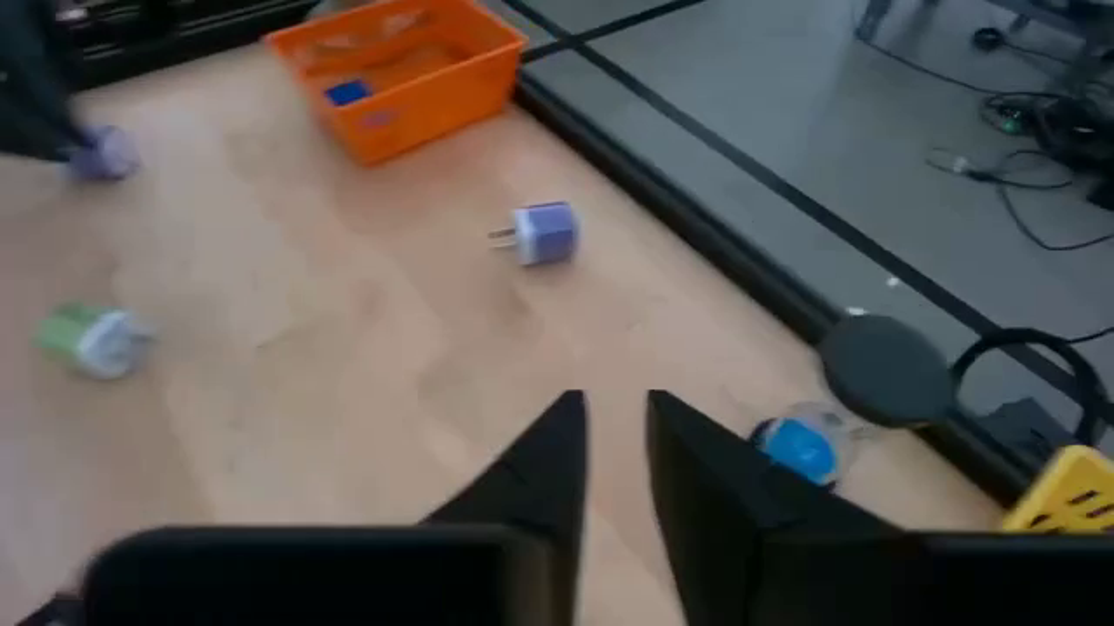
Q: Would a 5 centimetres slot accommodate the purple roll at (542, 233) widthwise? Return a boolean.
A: true
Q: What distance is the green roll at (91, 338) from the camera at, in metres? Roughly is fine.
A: about 0.27 metres
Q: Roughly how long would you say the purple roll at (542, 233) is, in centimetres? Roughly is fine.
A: about 5 centimetres
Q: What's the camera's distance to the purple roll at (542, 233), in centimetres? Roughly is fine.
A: about 33 centimetres
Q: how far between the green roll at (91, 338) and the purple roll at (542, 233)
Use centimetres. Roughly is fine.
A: about 23 centimetres
